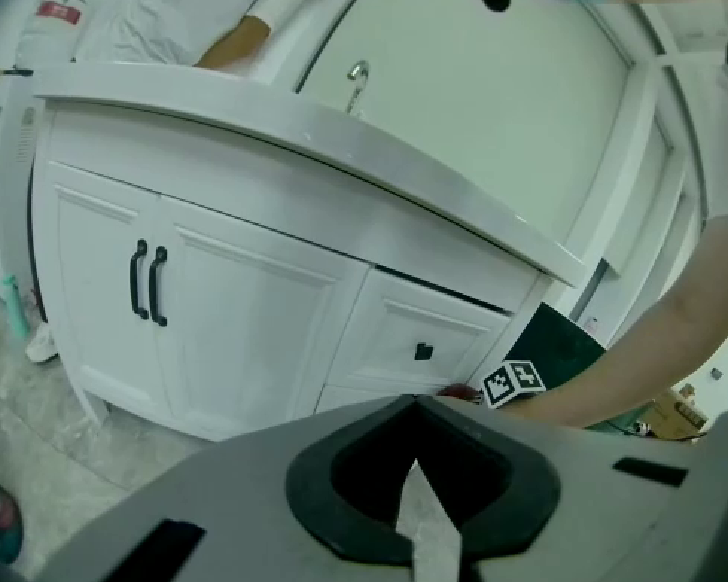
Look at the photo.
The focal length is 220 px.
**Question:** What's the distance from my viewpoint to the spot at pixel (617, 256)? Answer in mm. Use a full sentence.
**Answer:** The distance from the camera to the spot at pixel (617, 256) is 1056 mm.

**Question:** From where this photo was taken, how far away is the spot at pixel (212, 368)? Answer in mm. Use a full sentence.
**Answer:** The scene depth at the spot at pixel (212, 368) is 340 mm.

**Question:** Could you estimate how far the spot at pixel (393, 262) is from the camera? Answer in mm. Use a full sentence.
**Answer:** The z-distance from the camera to the spot at pixel (393, 262) is 294 mm.

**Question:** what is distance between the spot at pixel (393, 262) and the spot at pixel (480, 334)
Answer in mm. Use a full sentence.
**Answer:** The spot at pixel (393, 262) and the spot at pixel (480, 334) sit about 223 mm from each other.

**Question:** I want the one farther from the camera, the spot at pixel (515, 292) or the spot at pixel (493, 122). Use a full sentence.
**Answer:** Comparing the spot at pixel (493, 122) and the spot at pixel (515, 292), the more distant object is the spot at pixel (493, 122).

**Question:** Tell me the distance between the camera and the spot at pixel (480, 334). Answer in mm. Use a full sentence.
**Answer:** From the lens, the spot at pixel (480, 334) is about 372 mm away.

